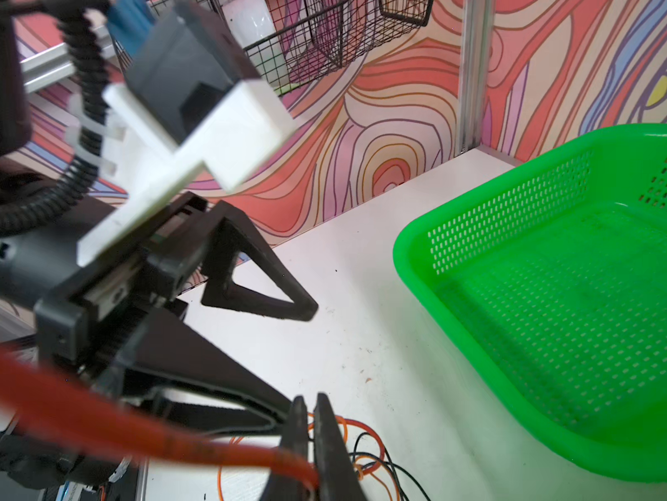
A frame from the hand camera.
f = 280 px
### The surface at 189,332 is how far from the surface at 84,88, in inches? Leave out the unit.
3.3

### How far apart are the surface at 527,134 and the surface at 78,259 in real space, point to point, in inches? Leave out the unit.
26.3

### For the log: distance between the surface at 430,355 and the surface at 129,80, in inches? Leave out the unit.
14.3

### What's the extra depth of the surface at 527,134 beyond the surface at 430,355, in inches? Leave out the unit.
7.9

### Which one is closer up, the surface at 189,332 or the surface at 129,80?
surface at 129,80

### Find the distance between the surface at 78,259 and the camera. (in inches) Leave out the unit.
3.8

